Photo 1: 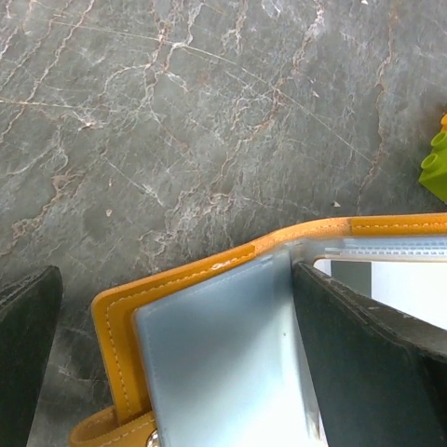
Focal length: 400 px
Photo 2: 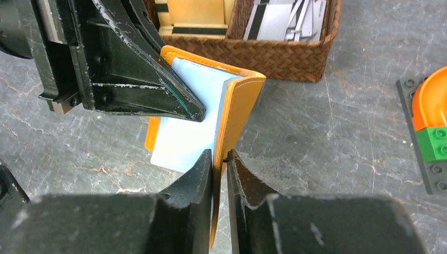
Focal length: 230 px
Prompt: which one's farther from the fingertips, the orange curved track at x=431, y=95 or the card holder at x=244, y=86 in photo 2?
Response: orange curved track

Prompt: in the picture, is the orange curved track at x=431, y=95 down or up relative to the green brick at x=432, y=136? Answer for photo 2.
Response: up

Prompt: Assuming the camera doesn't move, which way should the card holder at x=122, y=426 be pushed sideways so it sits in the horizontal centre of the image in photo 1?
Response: right

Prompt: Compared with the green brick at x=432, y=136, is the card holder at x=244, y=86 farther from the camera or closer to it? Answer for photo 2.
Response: closer

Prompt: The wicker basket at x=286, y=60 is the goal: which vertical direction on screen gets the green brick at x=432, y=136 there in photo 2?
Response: up

